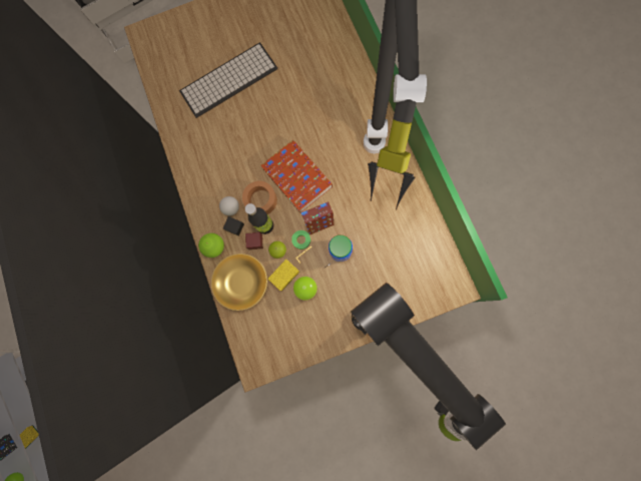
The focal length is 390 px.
Could you estimate how far the block located at (233,225) is from the camera?
Options: 8.6 ft | 2.2 ft | 1.1 ft | 4.3 ft
4.3 ft
What's the distance from my viewpoint to the spot at (428,98)?
Options: 46.4 ft | 14.3 ft | 25.8 ft | 7.9 ft
7.9 ft
how much further is the spot at (228,358) than the spot at (178,138) from the cam
Options: 2.6 ft | 5.8 ft | 3.9 ft | 1.7 ft
1.7 ft
